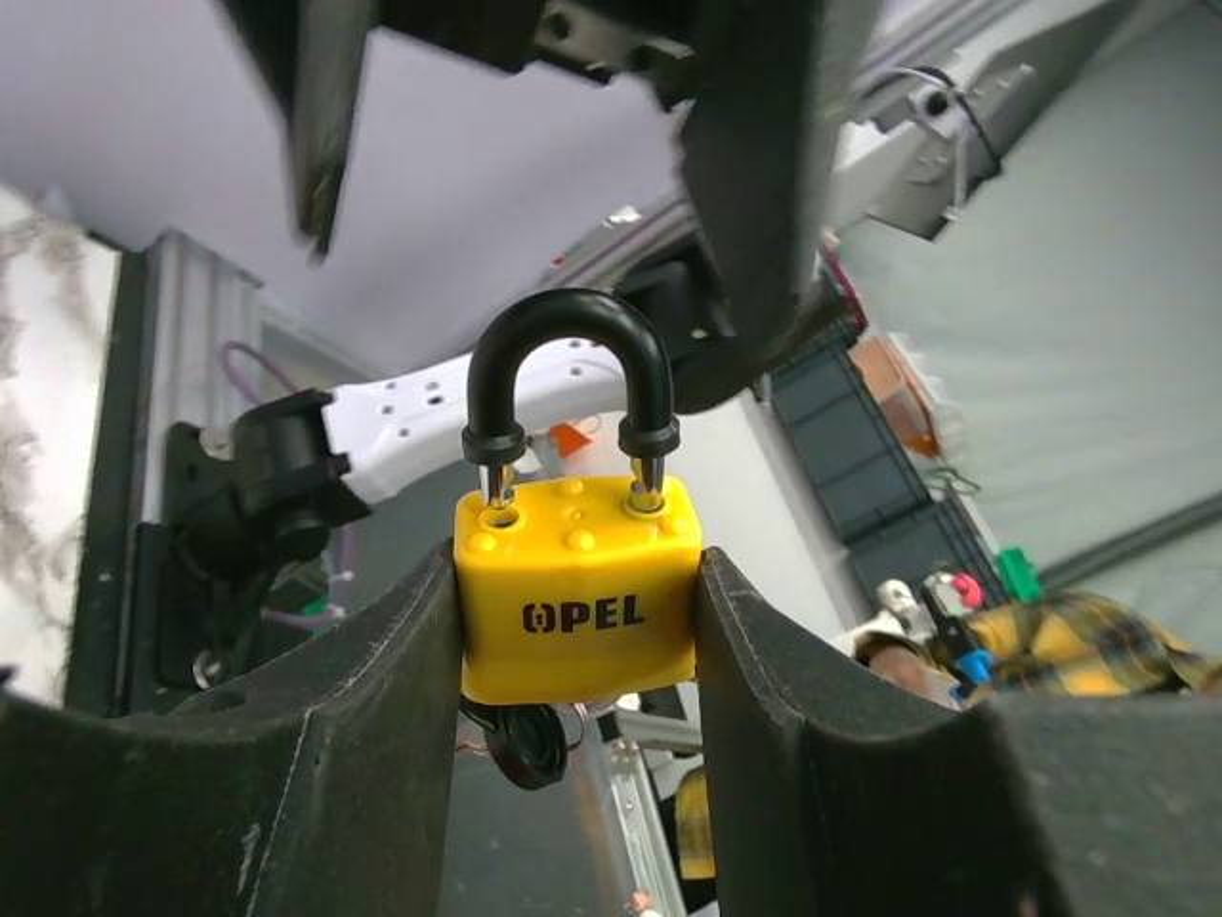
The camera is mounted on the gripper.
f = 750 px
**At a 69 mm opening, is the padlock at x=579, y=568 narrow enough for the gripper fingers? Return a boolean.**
true

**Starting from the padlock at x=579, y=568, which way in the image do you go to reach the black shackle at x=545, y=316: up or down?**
up

